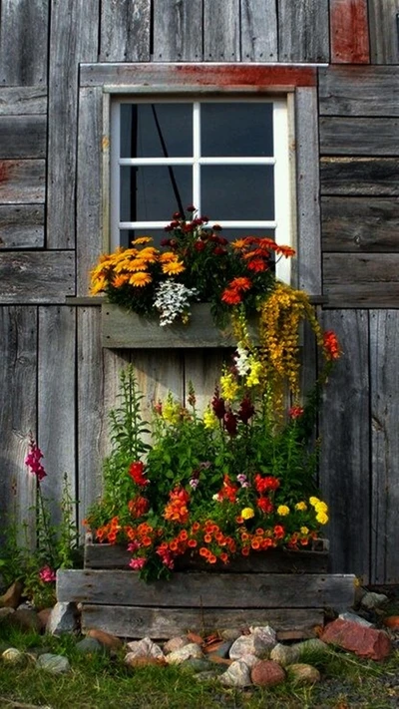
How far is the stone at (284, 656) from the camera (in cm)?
380.5
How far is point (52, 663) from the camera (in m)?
3.734
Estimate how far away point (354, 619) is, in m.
4.164
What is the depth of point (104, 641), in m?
4.051
